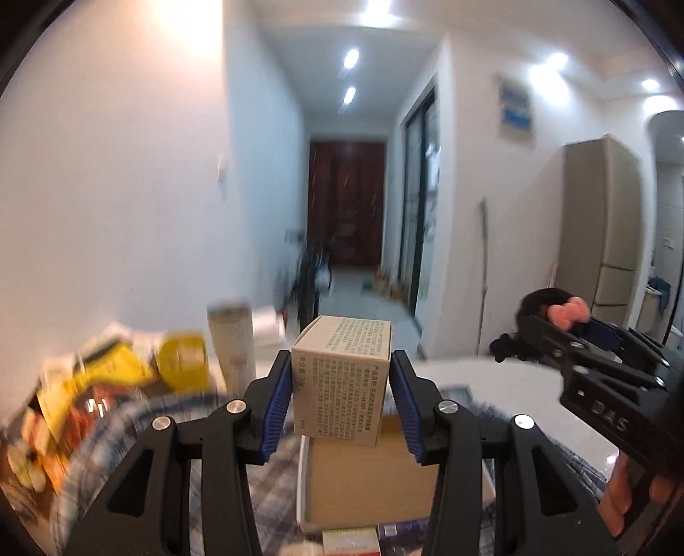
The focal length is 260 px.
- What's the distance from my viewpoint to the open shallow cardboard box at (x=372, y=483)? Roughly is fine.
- 28 centimeters
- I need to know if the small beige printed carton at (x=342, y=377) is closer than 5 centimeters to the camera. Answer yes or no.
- no
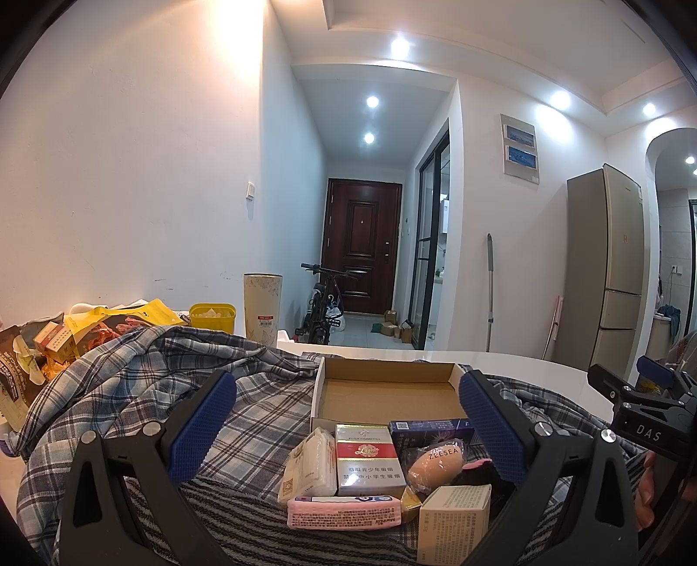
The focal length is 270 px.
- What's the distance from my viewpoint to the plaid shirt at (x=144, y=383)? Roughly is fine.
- 26 centimeters
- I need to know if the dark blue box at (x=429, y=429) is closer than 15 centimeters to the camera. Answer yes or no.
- no
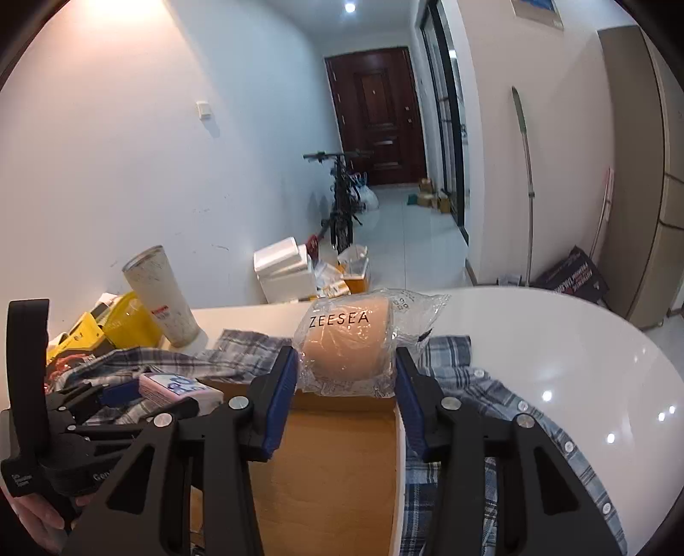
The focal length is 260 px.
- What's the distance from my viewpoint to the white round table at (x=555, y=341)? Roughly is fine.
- 26 centimeters
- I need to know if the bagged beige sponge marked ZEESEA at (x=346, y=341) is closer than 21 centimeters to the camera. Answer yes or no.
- yes
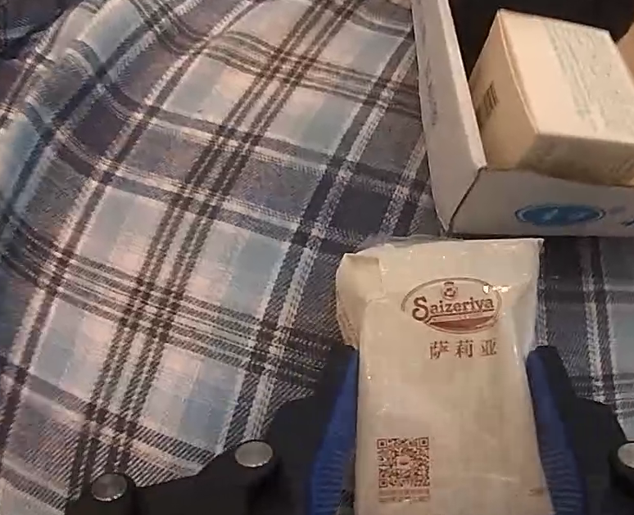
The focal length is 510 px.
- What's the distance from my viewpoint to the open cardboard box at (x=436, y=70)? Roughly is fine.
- 15 centimeters
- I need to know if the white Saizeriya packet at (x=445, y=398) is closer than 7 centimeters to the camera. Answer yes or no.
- no
